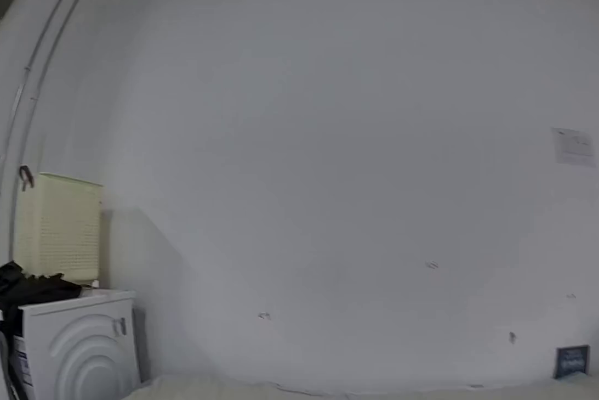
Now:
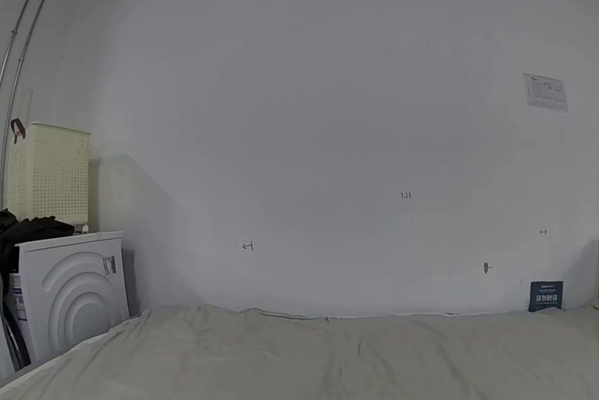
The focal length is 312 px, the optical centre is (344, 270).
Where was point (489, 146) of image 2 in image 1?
[515, 209]
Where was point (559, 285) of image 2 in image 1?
[586, 350]
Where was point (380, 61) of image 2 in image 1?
[401, 119]
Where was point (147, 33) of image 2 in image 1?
[160, 81]
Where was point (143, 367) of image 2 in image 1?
out of view
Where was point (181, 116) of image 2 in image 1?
[195, 173]
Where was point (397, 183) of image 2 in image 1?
[421, 252]
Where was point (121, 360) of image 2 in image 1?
out of view
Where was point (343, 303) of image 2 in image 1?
[363, 376]
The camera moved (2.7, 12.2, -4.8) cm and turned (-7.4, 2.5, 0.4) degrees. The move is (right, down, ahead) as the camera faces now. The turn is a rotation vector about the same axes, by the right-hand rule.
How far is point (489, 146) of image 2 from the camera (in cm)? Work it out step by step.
Same point in image 1: (515, 209)
Lens distortion: too large to triangulate
Estimated depth ≈ 112.2 cm
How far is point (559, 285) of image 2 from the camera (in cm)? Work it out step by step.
Same point in image 1: (586, 350)
Lens distortion: too large to triangulate
Estimated depth ≈ 117.6 cm
